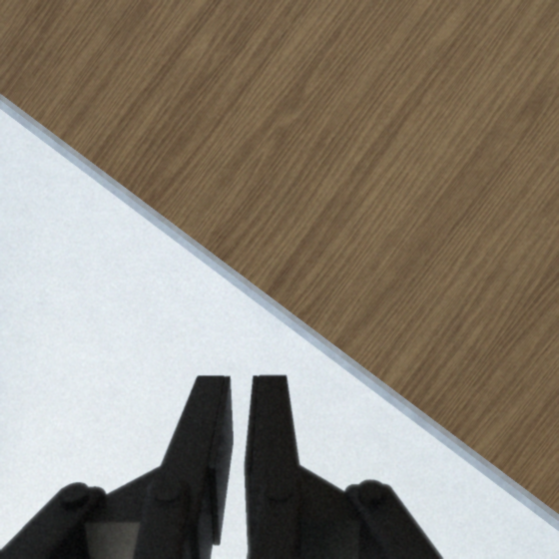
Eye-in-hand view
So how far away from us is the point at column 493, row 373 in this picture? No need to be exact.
101 cm

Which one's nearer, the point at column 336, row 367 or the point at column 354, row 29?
the point at column 336, row 367

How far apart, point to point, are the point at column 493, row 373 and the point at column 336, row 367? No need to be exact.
95 cm

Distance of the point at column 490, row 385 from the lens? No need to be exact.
101 cm

